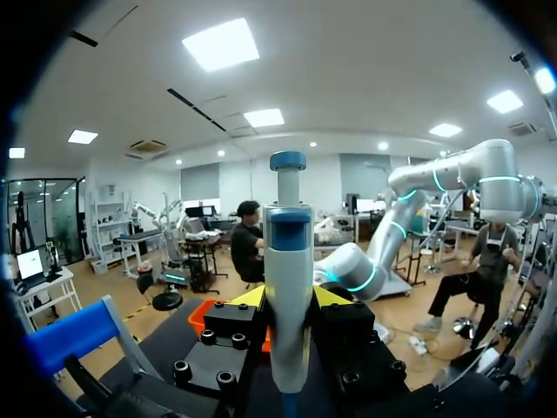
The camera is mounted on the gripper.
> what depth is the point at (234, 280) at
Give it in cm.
Its depth is about 268 cm.
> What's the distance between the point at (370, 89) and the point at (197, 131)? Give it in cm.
Roughly 301 cm in a straight line.
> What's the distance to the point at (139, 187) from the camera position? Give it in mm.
Roughly 3903 mm from the viewpoint.
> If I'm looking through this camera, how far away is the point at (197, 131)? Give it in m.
Depth: 2.94 m.
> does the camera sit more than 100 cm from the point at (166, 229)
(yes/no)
yes
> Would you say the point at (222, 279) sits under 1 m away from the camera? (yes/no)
no
